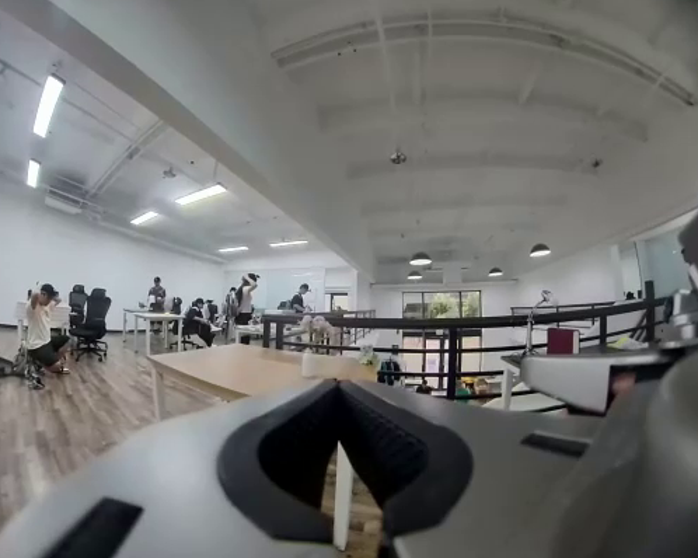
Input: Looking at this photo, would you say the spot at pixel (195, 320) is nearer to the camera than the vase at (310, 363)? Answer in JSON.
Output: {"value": false}
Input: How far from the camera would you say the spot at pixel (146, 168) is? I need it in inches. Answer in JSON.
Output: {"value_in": 104.9}
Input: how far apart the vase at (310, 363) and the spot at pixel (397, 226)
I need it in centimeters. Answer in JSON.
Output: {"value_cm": 547.0}
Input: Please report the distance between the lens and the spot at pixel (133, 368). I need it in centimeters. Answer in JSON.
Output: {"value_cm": 209.5}
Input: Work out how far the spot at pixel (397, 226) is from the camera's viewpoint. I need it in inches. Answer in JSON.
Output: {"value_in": 230.5}
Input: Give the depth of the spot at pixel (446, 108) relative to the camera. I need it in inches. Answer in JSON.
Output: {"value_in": 86.0}
